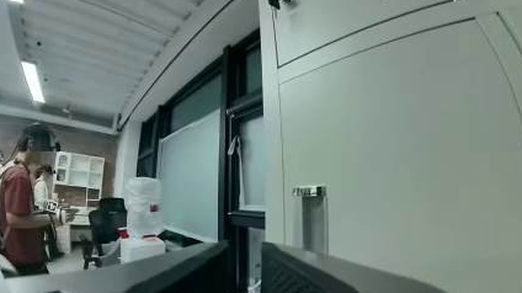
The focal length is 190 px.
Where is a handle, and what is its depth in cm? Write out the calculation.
Pixel: (310, 212)
Edges: (296, 219), (326, 218)
Apparent size = √((326 − 296)² + (219 − 218)²) = 30 px
True size ≈ 3.4 cm
Distance from the camera = focal length × true size / apparent size = 190 × 3.4 / 30 = 21.5 cm
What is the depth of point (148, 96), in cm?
259.9
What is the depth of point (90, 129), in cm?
337.4
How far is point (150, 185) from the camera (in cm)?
133.0
